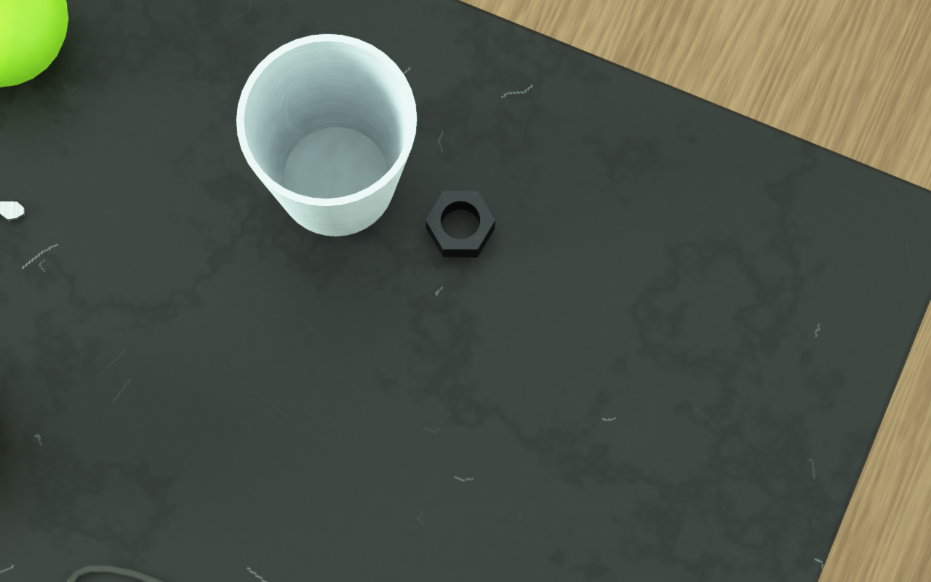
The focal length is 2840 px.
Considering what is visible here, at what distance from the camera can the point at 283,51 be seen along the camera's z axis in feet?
3.772

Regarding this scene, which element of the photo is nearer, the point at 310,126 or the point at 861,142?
the point at 310,126

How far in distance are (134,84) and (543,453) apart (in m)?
0.241

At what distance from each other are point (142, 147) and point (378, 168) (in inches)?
4.05

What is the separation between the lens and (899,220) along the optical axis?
47.98 inches

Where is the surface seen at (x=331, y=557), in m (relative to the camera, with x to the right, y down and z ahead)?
(-0.056, 0.111, 1.183)

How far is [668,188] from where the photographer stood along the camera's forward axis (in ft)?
4.011

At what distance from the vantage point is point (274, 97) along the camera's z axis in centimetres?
117.4

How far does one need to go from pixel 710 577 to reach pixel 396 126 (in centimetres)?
22.9

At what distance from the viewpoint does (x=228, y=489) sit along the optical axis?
1.190 metres

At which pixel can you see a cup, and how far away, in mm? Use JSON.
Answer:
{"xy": [328, 130], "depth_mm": 1225}

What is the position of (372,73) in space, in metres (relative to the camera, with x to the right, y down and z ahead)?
(-0.038, -0.089, 1.165)

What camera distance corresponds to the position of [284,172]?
1220 millimetres

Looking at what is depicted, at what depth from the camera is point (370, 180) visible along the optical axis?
4.001 feet

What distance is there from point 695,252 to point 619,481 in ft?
0.345

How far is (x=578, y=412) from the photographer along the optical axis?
119.8cm

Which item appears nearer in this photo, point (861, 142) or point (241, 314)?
point (241, 314)
